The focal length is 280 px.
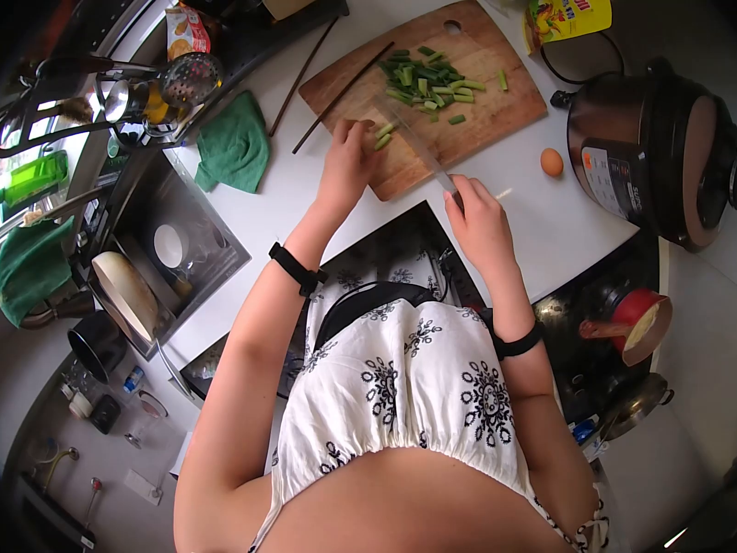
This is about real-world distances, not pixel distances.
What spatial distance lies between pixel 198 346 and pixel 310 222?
1.847 feet

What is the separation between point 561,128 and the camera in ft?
1.190

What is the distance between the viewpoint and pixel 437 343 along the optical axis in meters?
0.299

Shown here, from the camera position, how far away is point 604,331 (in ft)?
1.234

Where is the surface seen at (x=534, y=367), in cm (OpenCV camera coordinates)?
(22.3, 12.2, 31.9)

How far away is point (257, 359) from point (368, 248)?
600mm

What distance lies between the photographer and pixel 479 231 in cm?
31.8

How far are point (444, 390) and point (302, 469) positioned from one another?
14.3 centimetres

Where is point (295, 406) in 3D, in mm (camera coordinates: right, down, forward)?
(-70, 120, 238)

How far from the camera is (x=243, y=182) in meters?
0.464

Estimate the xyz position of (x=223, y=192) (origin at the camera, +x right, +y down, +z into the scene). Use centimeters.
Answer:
(-28.2, -16.2, 47.8)

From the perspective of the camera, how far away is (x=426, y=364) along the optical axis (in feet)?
0.886

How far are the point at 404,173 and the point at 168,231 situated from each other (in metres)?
0.682

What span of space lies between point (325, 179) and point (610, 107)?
1.732ft

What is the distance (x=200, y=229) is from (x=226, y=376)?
64.4cm

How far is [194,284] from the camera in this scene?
2.684ft

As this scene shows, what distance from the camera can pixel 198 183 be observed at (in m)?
0.464

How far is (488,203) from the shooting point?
1.021 ft
